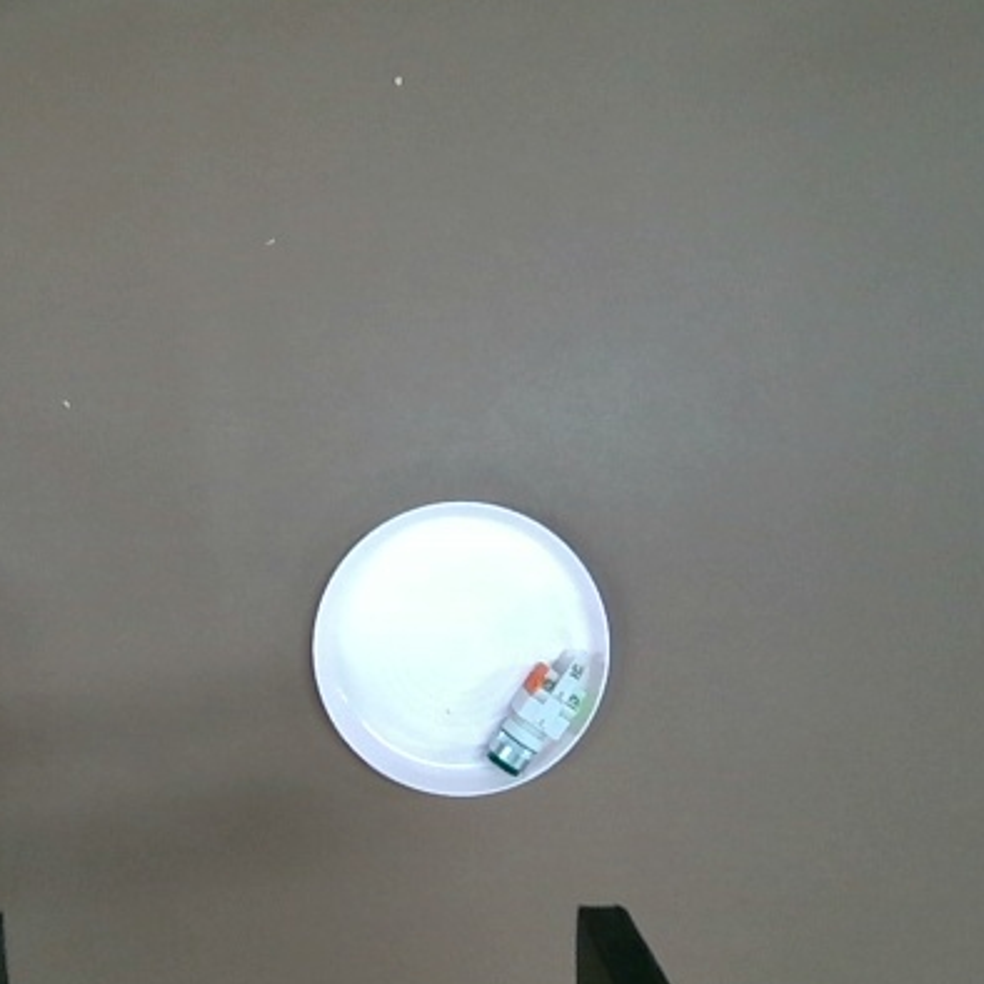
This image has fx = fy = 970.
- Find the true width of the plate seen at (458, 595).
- 0.185 meters
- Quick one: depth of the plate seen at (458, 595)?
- 0.618 meters
